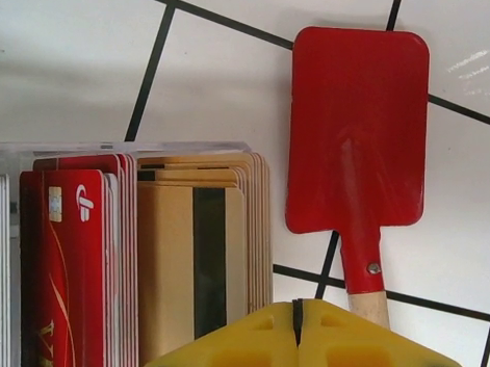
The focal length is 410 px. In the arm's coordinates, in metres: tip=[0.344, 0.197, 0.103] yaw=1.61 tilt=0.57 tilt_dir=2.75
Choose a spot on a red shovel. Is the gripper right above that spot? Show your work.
Red shovel: at (359, 81)
Spot straight below the gripper: (243, 262)
Offset right in the picture ≈ 0.050 m
Offset up in the picture ≈ 0.079 m
Picture right, in the arm's axes = (cos(yaw), sin(yaw)) = (cos(1.61), sin(1.61)) = (-0.039, 0.999)
Picture up, in the arm's axes = (-sin(yaw), cos(yaw)) = (-0.999, -0.039)
Move = offset right × picture right + offset up × picture up = 0.050 × (-0.039, 0.999) + 0.079 × (-0.999, -0.039) = (-0.081, 0.047) m
New position = tip + move = (0.344, 0.197) + (-0.081, 0.047) = (0.263, 0.244) m
Distance to move = √((-0.081)² + 0.047²) = 0.094 m
Lined up (within 0.02 m)? 0.094 ≥ 0.02, so no
